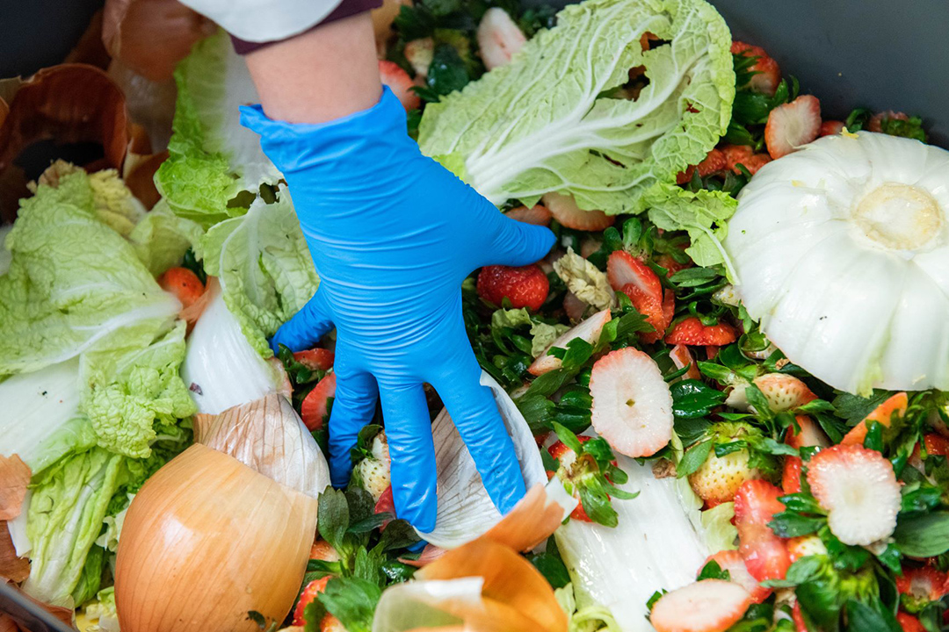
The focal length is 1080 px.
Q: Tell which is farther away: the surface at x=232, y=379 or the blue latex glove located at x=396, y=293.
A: The surface at x=232, y=379 is farther.
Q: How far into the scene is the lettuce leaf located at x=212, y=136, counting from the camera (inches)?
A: Roughly 25.4 inches from the viewpoint.
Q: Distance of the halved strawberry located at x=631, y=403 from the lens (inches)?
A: Its depth is about 21.3 inches.
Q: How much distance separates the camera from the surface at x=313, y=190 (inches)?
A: Around 19.2 inches.
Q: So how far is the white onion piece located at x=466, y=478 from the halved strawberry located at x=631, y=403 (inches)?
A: Approximately 3.8 inches.
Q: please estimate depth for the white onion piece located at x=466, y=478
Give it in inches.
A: The depth is 22.3 inches.
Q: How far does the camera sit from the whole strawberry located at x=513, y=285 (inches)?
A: 23.4 inches or so.
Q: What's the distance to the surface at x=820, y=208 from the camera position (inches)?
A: About 21.2 inches from the camera.
